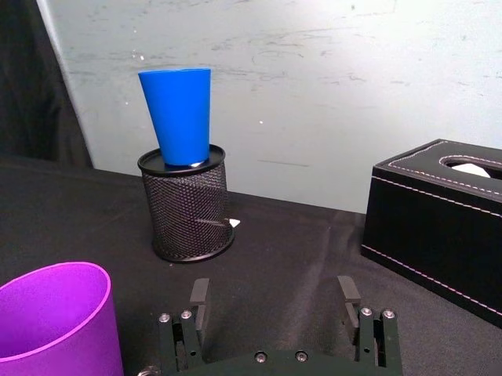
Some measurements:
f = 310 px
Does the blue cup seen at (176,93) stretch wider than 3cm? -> Yep.
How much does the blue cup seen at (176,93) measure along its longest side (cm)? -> 8cm.
